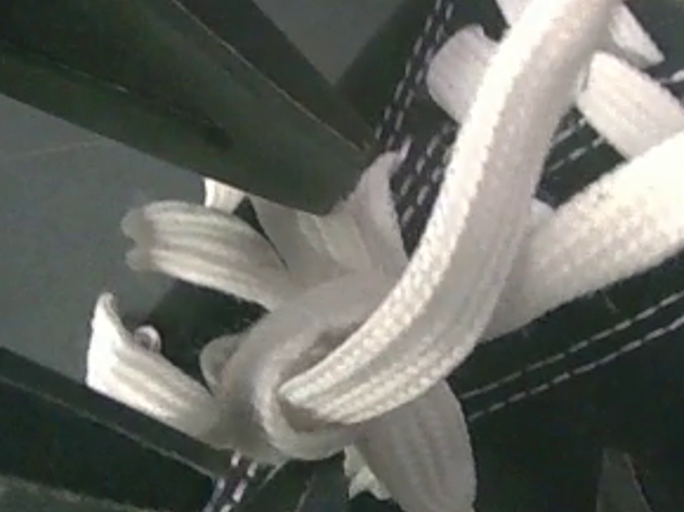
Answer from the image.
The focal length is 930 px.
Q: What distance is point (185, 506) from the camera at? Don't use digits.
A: three inches
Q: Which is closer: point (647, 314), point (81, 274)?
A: point (647, 314)
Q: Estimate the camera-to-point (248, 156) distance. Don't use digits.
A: four inches
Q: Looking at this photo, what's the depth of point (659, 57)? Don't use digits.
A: four inches
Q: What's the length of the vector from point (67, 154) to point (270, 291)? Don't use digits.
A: five inches
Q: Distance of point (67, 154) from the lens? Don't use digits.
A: nine inches
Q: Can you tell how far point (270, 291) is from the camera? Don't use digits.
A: four inches
